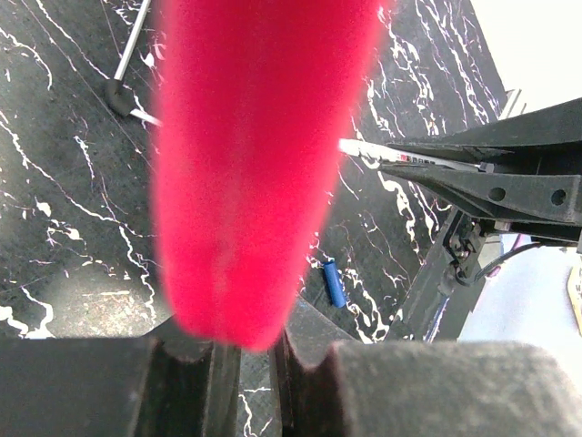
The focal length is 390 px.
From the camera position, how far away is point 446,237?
520mm

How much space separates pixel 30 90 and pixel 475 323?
0.576 meters

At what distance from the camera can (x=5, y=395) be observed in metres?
0.029

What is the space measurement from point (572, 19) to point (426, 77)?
0.955 feet

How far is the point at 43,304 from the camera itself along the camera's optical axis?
0.212 meters

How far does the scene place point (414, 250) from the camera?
1.543ft

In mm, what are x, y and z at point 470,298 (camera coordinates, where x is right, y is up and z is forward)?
(245, -109, 555)

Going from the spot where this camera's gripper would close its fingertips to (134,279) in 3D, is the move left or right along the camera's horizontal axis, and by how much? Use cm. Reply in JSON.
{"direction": "left", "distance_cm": 8.8}

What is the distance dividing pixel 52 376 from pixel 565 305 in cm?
98.6

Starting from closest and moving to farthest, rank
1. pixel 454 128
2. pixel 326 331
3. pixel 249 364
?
pixel 326 331
pixel 249 364
pixel 454 128

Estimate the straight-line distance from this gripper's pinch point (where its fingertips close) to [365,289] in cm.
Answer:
27.6

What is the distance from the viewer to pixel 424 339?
472 mm

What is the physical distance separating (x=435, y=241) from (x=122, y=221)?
15.22 inches

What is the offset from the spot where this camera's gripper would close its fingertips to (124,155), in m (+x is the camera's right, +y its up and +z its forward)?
(-0.095, 0.061, 0.101)

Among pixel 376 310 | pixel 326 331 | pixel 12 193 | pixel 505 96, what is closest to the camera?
pixel 326 331

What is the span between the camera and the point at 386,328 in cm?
42.6

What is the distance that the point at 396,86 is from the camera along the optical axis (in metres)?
0.472

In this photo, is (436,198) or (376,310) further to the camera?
(436,198)

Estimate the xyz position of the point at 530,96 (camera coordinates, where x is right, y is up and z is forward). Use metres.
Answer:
(0.430, 0.220, 0.740)

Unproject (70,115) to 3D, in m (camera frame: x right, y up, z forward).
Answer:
(-0.134, 0.063, 0.229)

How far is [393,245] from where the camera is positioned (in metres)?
0.443

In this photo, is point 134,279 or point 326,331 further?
point 134,279

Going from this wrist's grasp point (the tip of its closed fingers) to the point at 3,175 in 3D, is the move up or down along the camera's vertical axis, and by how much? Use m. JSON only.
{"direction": "up", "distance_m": 0.043}

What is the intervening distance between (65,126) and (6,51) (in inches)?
1.93

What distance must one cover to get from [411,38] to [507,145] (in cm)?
33.4

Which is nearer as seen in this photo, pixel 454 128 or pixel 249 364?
pixel 249 364

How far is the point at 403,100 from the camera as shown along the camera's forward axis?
18.84 inches
